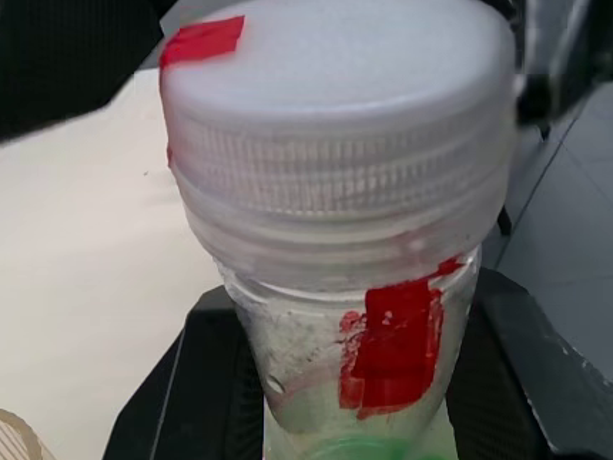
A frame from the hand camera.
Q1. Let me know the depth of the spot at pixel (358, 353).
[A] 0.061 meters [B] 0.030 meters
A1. A

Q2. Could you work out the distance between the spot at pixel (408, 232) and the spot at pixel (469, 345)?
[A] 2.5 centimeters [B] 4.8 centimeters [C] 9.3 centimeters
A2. A

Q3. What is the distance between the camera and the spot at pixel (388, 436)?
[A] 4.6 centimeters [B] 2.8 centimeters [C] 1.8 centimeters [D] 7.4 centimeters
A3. D

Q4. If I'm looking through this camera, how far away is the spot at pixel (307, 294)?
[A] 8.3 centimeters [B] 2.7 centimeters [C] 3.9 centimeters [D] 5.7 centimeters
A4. D

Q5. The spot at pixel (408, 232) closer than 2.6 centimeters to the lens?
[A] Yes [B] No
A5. B

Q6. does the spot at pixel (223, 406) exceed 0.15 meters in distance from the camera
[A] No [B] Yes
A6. A

